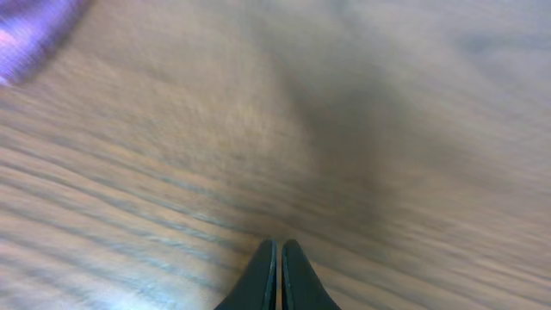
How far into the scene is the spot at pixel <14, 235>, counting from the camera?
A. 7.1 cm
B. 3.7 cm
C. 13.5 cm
C. 13.5 cm

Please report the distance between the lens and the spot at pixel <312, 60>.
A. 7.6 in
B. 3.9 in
A. 7.6 in

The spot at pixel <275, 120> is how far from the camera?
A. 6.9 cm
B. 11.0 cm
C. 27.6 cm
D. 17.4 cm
D. 17.4 cm

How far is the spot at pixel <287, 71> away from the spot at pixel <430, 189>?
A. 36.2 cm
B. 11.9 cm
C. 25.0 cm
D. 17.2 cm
B. 11.9 cm

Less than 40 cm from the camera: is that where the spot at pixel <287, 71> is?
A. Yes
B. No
A. Yes

